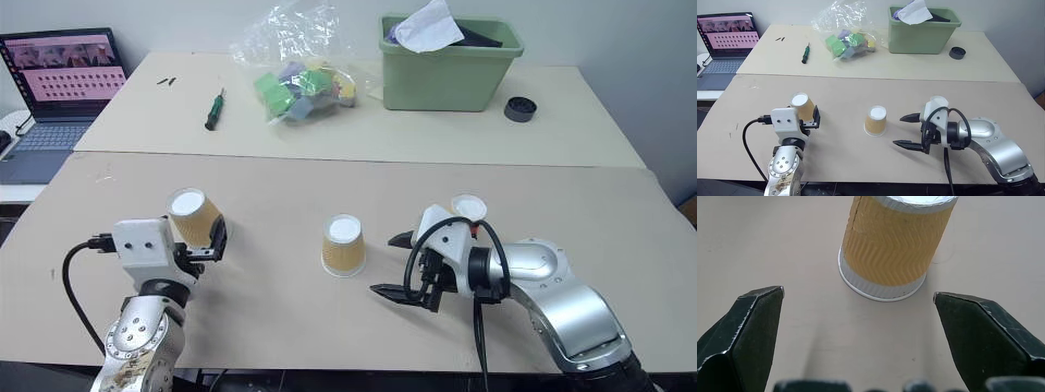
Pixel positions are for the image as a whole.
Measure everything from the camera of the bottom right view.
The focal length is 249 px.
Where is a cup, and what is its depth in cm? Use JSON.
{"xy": [902, 251], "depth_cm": 14.1}
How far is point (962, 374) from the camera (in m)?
0.08
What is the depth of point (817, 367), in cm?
15.0
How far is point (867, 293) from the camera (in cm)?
17.5
